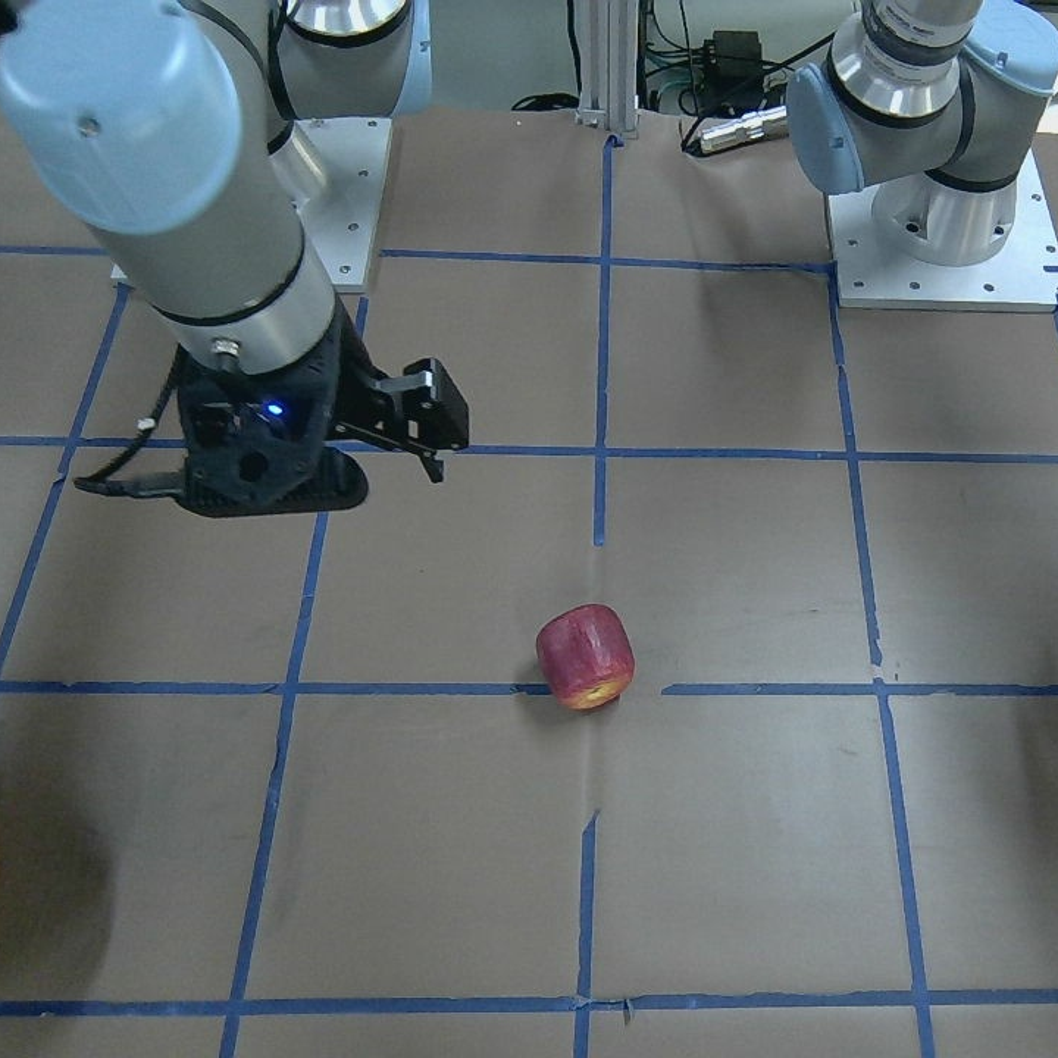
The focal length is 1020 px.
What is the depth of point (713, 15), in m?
2.354
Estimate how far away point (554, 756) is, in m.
0.825
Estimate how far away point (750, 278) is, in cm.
109.2
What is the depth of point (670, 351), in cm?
103.7
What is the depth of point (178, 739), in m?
0.816
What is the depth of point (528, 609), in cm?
88.4
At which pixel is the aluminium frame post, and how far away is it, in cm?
(609, 30), 109.0 cm
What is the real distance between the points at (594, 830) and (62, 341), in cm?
71.2
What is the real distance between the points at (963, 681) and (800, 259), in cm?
49.0
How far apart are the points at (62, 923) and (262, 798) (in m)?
0.155
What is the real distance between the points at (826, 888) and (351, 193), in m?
0.854
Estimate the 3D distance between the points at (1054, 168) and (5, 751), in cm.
120.4
